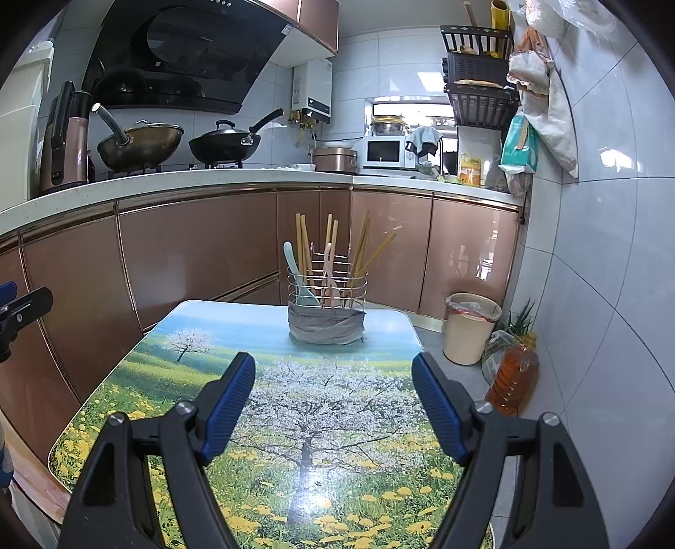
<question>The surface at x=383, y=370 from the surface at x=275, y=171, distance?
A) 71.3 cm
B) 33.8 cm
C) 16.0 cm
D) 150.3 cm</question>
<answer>A</answer>
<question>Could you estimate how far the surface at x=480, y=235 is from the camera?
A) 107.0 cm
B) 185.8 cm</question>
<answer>A</answer>
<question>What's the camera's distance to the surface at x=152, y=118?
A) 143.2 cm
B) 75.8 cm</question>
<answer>B</answer>
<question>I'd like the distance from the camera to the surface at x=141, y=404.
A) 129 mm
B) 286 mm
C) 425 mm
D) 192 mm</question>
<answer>B</answer>
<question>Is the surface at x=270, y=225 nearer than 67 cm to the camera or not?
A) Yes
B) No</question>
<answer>B</answer>
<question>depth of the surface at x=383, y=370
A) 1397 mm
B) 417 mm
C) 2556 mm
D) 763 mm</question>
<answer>B</answer>
